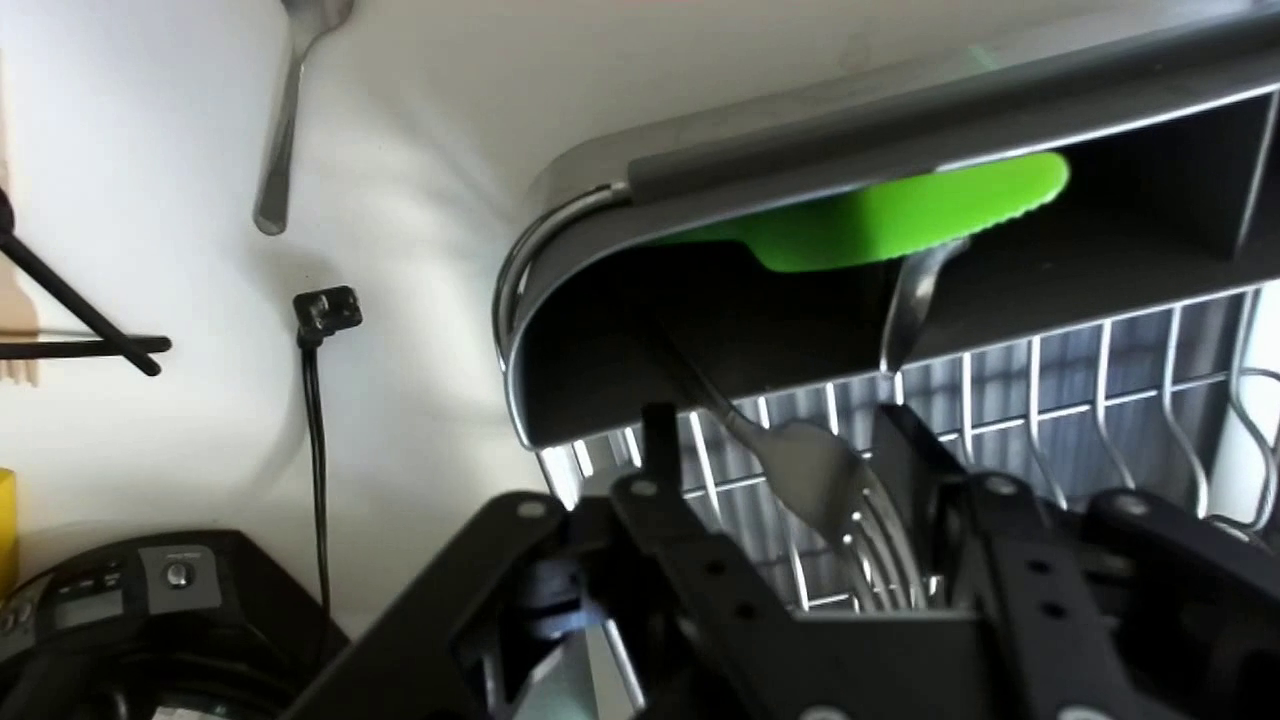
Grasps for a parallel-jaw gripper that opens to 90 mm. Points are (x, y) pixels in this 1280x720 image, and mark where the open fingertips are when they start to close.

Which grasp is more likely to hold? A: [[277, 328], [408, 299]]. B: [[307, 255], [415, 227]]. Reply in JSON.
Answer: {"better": "A", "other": "slips"}

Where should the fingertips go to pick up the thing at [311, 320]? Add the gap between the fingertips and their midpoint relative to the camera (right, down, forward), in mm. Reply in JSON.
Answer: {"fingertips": [[313, 255], [357, 342]], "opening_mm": 44, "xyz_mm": [-140, -29, 333]}

